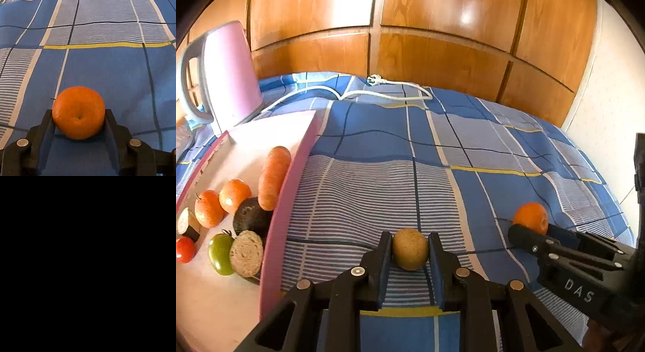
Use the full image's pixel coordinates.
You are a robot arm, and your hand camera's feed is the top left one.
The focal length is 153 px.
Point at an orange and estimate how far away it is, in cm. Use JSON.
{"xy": [78, 112], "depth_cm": 10.1}
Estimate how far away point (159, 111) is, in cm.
11.3
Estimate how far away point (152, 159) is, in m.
0.06
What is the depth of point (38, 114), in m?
0.14
